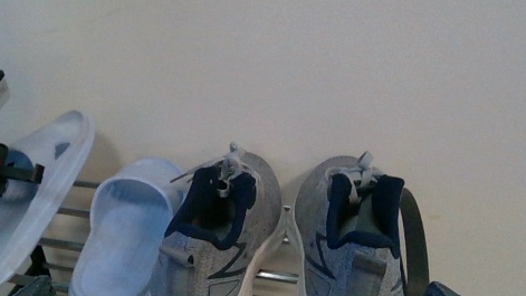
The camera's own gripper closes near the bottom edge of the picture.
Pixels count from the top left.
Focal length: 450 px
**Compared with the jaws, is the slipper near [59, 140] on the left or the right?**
For the slipper near [59, 140], it's left.

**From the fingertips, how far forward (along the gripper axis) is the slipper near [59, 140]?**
About 34.9 centimetres, forward only.

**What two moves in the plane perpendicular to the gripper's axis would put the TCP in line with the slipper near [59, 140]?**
You'd move 15.7 centimetres to the left and 11.3 centimetres down.

